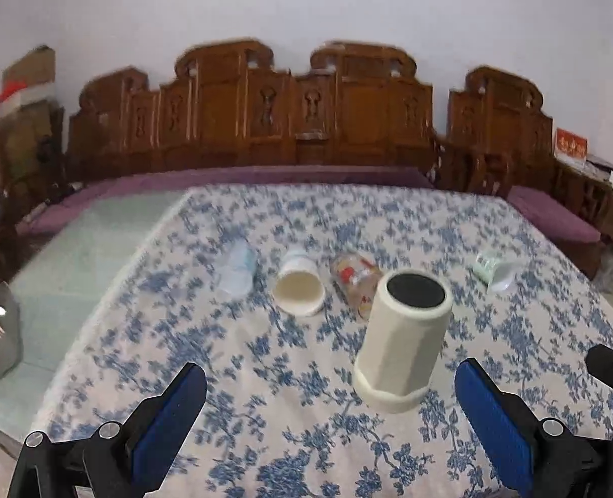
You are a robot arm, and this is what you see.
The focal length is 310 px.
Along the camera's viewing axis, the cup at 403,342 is 9.5in out.
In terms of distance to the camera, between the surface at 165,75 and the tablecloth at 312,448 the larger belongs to the surface at 165,75.
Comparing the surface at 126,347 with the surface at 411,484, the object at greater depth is the surface at 126,347.
